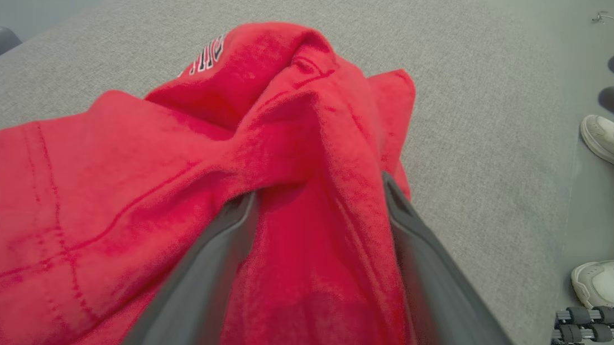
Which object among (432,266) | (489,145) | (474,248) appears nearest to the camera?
(432,266)

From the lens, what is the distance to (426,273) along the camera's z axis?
0.230 feet

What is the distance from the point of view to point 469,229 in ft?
0.54

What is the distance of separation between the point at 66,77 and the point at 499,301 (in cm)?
32.3

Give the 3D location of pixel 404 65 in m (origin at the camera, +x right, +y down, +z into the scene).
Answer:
(0.083, -0.091, 0.227)

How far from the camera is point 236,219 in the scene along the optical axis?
8.5cm

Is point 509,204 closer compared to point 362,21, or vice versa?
point 509,204

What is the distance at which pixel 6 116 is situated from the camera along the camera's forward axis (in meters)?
0.17

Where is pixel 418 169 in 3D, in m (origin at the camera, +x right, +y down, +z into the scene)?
(0.074, -0.002, 0.179)

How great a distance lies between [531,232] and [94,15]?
1.307 feet

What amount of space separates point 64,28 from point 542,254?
405 millimetres

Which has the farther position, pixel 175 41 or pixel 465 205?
pixel 175 41

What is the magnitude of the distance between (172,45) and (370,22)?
0.18 meters

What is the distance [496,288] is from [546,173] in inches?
4.03

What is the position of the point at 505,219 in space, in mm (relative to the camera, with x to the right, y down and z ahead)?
(129, 31, 174)

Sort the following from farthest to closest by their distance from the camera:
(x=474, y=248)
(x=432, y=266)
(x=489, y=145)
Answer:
(x=489, y=145), (x=474, y=248), (x=432, y=266)

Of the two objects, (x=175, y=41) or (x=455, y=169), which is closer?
(x=455, y=169)

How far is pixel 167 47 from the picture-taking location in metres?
0.23

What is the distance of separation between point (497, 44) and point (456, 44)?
5.1cm

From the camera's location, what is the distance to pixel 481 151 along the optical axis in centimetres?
19.6

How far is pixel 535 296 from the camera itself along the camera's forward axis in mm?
156

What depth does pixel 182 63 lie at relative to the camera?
21.5 centimetres

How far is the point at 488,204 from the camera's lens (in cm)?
17.6
